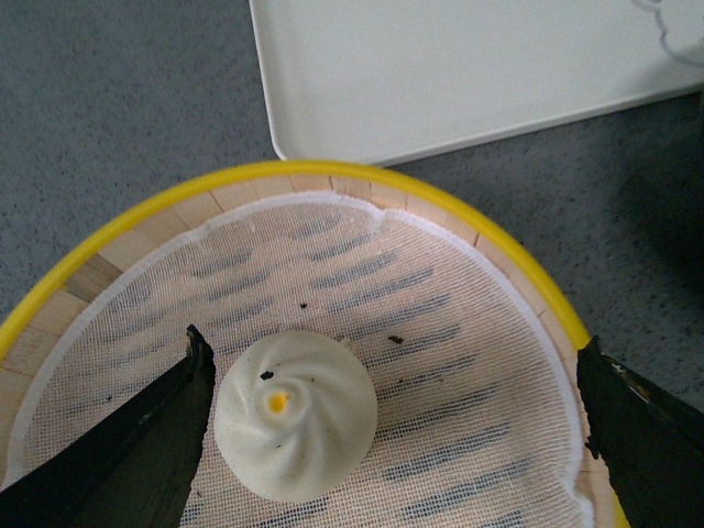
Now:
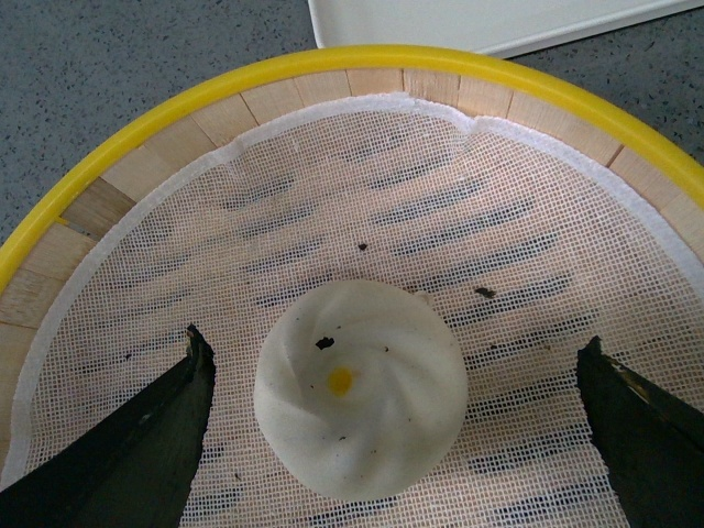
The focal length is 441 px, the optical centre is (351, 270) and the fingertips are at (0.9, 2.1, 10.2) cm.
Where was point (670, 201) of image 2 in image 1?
[512, 271]
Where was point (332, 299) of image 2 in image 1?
[275, 345]
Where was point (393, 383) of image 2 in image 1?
[316, 404]
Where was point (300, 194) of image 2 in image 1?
[256, 264]
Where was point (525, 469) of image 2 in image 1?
[424, 474]
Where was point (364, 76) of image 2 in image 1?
[303, 179]
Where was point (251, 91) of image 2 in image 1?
[218, 189]
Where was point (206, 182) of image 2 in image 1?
[180, 255]
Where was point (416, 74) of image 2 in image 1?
[340, 179]
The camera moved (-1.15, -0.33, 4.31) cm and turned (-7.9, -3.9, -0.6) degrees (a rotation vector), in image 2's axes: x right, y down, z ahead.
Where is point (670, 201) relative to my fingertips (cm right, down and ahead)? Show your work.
In image 1: (512, 271)
Lens distortion: small
Without the rotation = (512, 271) rotated by (7.9, 3.9, 0.6) degrees = (549, 211)
Parallax in x = 549 - 670 = -121 px
Pixels from centre = 549 - 351 = 198 px
Depth = (focal length * move right - pixels from centre * move ahead) / parallax = (441 * (-1.15) - 198 * 4.31) / (-121) = (-507.15 - 853.38) / (-121) = -1360.53 / (-121) = 11.2 cm
Right of the camera = (x - centre x) * depth / focal length = (670 - 351) * 11.2 / 441 = 8.1 cm
Down from the camera = (y - centre y) * depth / focal length = (201 - 270) * 11.2 / 441 = -1.8 cm
From the fingertips = (right, down, depth) - fingertips = (8.1, -1.8, 11.2) - (0.9, 2.1, 10.2) = (7.2, -3.9, 1.0) cm
Would the fingertips close on that exact spot? no
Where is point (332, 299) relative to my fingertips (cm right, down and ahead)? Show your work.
In image 1: (275, 345)
Lens distortion: small
Without the rotation = (275, 345) rotated by (7.9, 3.9, 0.6) degrees = (306, 282)
Parallax in x = 306 - 332 = -26 px
Pixels from centre = 306 - 351 = -45 px
Depth = (focal length * move right - pixels from centre * move ahead) / parallax = (441 * (-1.15) - (-45) * 4.31) / (-26) = (-507.15 - (-193.95)) / (-26) = -313.2 / (-26) = 12.0 cm
Right of the camera = (x - centre x) * depth / focal length = (332 - 351) * 12.0 / 441 = -0.5 cm
Down from the camera = (y - centre y) * depth / focal length = (299 - 270) * 12.0 / 441 = 0.8 cm
From the fingertips = (right, down, depth) - fingertips = (-0.5, 0.8, 12.0) - (0.9, 2.1, 10.2) = (-1.4, -1.3, 1.8) cm
Would the fingertips close on that exact spot? no
